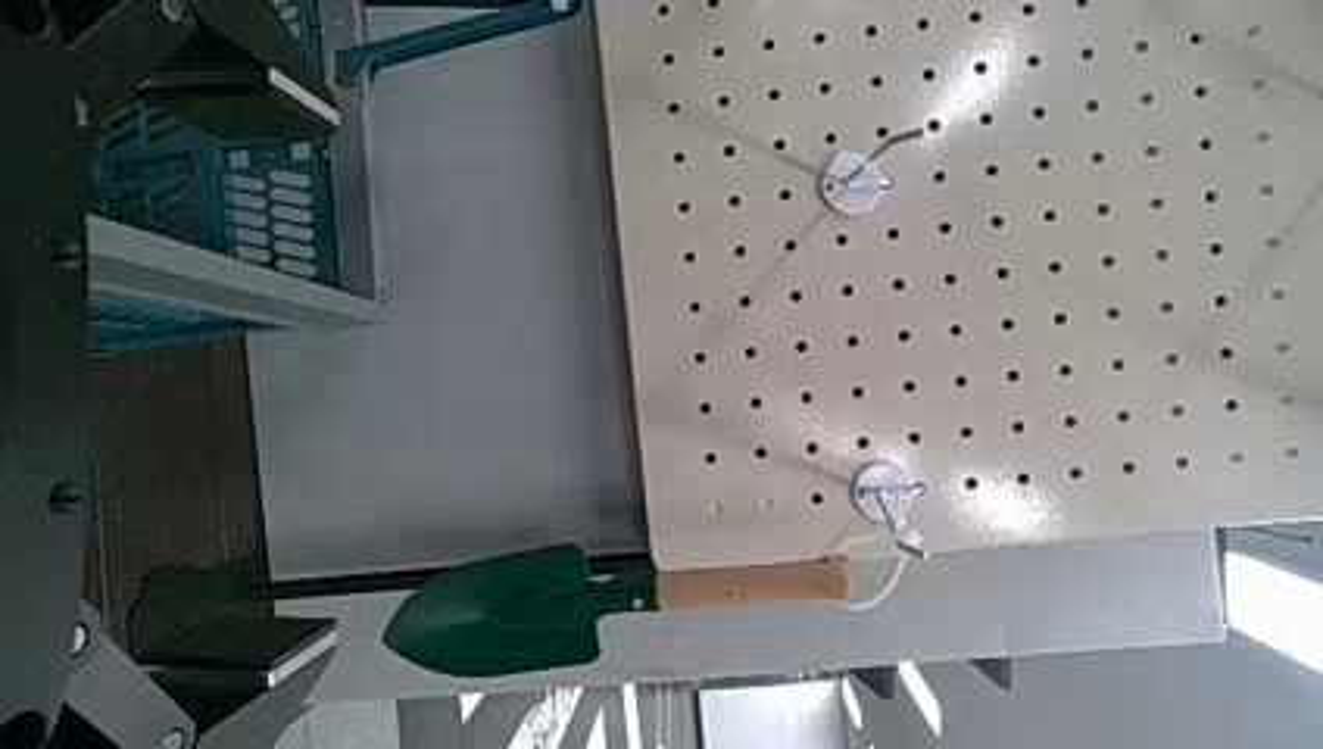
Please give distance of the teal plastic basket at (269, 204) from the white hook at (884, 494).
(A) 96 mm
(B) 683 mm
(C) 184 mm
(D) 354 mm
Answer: D
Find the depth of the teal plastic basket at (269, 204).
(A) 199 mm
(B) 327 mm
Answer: B
